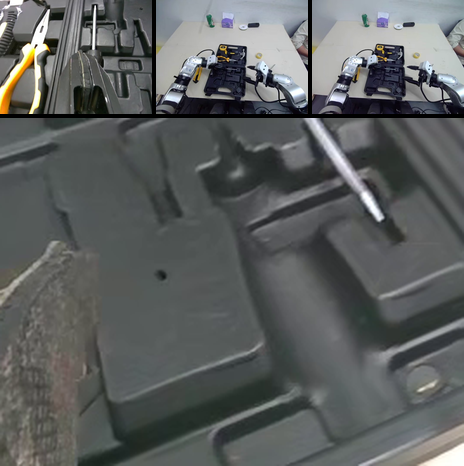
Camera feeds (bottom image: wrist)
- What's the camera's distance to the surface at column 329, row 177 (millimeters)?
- 202 mm
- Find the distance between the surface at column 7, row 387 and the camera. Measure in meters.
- 0.070 m
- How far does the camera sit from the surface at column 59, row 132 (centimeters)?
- 22.3 cm
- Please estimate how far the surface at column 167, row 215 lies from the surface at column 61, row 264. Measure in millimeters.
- 102 mm
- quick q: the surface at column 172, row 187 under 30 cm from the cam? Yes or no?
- yes
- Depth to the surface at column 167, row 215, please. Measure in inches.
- 7.6 in
